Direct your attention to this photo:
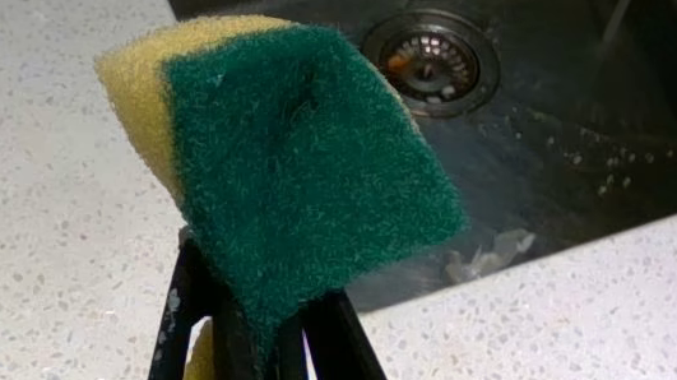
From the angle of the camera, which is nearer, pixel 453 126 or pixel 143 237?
pixel 143 237

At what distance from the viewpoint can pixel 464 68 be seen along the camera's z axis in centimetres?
76.3

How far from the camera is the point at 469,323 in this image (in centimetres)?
38.2

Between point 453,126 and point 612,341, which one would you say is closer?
point 612,341

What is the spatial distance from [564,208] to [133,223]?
1.360 feet

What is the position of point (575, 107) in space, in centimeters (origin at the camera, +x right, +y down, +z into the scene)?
(19.2, -6.6, 76.0)

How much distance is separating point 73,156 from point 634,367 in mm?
271

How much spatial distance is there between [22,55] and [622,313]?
317 mm

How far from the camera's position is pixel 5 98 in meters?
0.408

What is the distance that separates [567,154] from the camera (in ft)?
2.397

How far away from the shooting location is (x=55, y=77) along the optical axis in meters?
0.421

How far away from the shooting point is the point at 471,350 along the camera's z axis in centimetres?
37.0

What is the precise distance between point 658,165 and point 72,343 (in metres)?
0.543

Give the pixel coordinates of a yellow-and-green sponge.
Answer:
(297, 154)

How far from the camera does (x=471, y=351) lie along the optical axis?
1.214 ft

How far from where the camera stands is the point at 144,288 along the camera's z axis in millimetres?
368

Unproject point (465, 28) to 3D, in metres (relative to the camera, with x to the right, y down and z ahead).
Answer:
(0.106, -0.140, 0.789)
